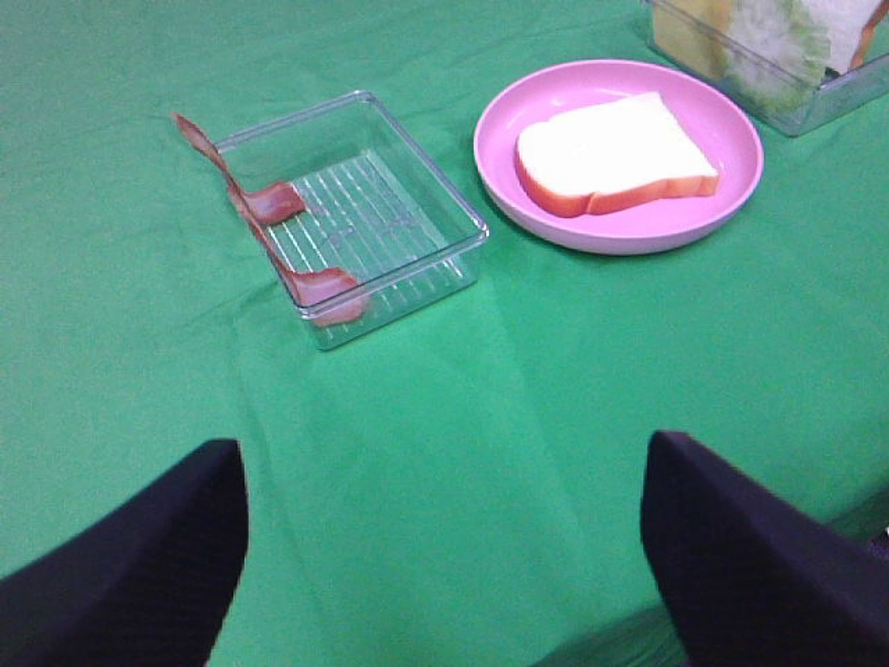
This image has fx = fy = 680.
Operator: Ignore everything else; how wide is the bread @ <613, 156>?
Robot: Around 13.2 centimetres.
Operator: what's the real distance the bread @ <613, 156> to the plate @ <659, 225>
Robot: Around 6.3 centimetres.
